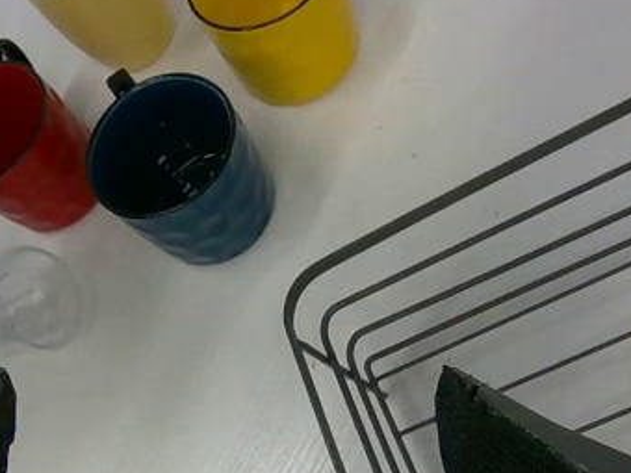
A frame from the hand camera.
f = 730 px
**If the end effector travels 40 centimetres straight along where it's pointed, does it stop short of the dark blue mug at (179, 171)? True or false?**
False

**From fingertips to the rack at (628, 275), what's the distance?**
28.9 centimetres

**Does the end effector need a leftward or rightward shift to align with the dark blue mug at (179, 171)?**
Left

